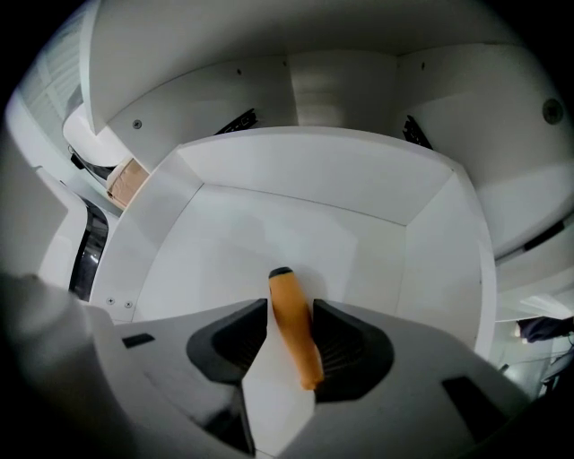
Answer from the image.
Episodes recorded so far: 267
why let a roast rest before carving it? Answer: Resting lets the juices settle so less runs out when you slice it.
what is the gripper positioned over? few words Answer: an open white drawer
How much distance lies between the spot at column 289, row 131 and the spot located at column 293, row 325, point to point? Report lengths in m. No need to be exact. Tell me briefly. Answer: Roughly 0.16 meters.
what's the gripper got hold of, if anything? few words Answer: an orange stick-like object with a dark end
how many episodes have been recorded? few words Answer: 267 episodes
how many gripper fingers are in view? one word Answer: Two
